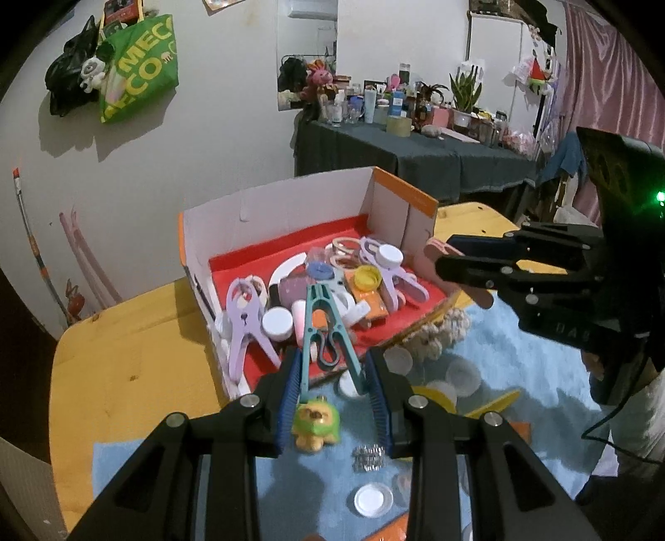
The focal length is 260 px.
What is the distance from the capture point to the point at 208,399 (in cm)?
22.3

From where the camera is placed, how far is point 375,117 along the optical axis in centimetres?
95.1

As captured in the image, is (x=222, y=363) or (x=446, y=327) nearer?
(x=222, y=363)

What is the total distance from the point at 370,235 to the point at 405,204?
3.20 inches

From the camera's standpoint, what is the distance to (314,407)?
0.634 ft

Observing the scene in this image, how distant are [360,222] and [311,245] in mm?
94

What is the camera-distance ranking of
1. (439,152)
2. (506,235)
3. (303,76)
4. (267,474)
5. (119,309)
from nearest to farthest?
(506,235) < (267,474) < (119,309) < (439,152) < (303,76)

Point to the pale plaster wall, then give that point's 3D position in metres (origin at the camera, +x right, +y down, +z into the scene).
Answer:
[233,125], at (-0.433, -0.709, 0.881)

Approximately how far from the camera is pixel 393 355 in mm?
244

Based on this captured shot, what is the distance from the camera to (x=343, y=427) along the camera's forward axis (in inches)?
8.19

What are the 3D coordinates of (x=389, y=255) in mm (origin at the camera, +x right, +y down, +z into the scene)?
(66, -39, 292)

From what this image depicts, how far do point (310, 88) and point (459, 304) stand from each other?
115.2 cm

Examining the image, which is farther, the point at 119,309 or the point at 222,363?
the point at 119,309

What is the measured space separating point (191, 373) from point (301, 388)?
20.0cm

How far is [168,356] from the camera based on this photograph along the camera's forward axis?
25.2 cm

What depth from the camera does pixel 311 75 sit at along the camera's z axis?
0.856 m

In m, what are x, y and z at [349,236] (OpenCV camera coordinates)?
(0.026, -0.083, 0.399)

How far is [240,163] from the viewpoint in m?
1.023
